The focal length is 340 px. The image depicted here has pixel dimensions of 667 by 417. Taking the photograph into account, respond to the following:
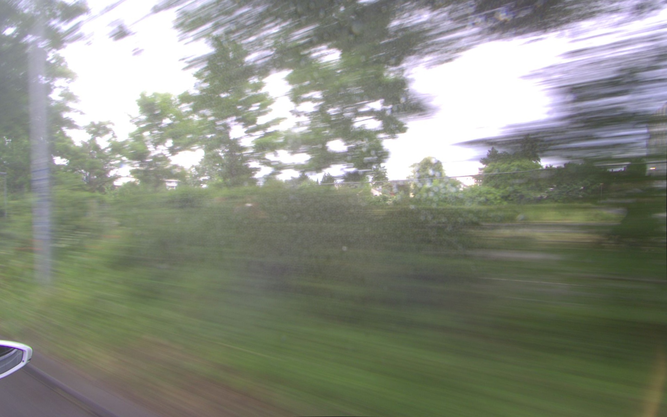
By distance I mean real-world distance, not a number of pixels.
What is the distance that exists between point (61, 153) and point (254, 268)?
35687 millimetres

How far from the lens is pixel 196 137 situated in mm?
17858

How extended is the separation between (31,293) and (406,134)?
245 inches

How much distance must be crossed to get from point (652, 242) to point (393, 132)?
191 centimetres

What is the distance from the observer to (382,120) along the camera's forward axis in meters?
2.81

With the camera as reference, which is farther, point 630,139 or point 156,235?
point 156,235

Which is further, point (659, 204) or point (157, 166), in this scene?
point (157, 166)

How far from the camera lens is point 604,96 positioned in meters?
2.54

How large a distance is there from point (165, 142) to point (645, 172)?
27040 mm

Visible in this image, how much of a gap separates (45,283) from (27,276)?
1.04 m

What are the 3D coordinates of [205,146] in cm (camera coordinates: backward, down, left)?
(-1716, -332, 646)

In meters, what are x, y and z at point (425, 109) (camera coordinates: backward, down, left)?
(-2.56, -0.76, -0.69)

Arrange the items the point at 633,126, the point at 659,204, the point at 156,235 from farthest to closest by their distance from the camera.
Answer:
the point at 156,235, the point at 659,204, the point at 633,126

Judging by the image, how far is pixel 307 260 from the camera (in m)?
2.97

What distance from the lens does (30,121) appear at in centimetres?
1200

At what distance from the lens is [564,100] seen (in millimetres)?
2432

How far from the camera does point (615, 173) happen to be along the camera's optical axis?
2.49 meters

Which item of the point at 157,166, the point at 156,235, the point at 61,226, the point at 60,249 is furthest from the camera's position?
the point at 157,166

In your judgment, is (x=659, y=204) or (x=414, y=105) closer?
(x=414, y=105)

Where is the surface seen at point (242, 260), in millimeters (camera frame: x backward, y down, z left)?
(-3422, 436, 918)

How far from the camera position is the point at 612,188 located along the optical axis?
2.35m

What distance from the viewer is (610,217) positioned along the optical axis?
219cm

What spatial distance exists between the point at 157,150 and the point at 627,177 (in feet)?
82.5
